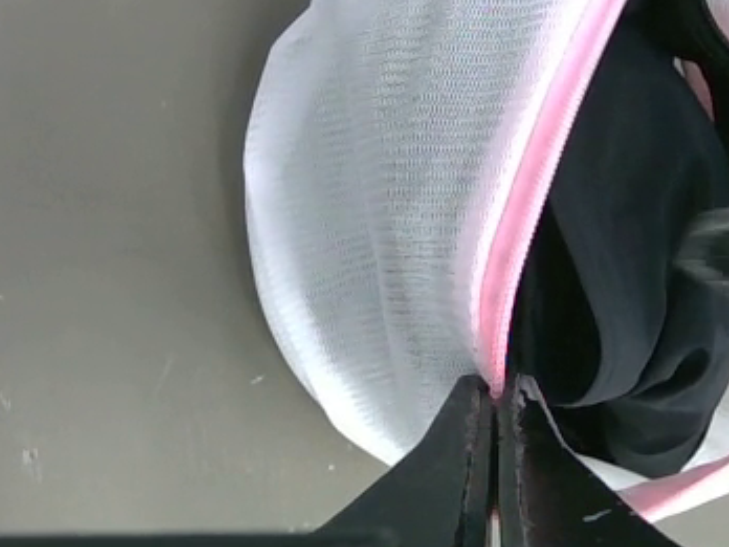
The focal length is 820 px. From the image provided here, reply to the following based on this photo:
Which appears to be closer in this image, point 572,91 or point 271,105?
point 572,91

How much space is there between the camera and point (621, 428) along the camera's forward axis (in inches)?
6.88

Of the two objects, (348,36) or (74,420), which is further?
(74,420)

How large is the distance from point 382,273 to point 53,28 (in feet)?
0.393

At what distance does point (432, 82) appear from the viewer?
154mm

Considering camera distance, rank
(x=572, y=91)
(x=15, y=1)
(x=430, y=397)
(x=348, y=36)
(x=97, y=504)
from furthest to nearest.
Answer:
(x=97, y=504), (x=15, y=1), (x=348, y=36), (x=430, y=397), (x=572, y=91)

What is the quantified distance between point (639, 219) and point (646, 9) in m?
0.062

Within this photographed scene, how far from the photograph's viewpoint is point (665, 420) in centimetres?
17.5

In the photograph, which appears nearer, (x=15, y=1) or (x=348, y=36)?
(x=348, y=36)

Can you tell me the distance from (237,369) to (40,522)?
0.214ft

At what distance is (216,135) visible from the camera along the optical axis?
243 millimetres

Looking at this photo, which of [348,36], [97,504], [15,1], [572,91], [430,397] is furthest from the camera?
[97,504]

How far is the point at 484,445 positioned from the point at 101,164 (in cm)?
15.8

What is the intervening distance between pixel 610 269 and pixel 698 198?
31 millimetres

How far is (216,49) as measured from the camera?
0.240m

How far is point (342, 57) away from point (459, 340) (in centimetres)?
8.3

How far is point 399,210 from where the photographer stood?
0.152m

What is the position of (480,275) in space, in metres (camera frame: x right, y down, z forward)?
(0.019, 0.000, 0.132)

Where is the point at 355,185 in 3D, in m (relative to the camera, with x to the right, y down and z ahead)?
(-0.001, -0.018, 0.174)

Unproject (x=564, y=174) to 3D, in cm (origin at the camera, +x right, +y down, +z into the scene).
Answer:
(4.1, -2.0, 16.3)

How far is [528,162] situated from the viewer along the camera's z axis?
0.436 feet

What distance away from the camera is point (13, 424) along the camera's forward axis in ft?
0.746

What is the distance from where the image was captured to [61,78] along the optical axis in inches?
8.81
